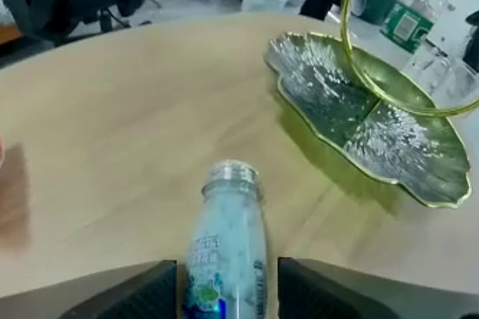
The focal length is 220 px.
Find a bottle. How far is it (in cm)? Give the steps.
Location: (227, 220)
Edges: (189, 249), (268, 249)
Size in the image = 268 - 189 = 79 px
Actual size ≈ 3.7 cm
Depth = focal length * actual size / size in the image = 220 * 3.7 / 79 = 10.3 cm
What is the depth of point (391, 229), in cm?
14.3
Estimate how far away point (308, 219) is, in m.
0.137
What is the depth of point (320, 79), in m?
0.217
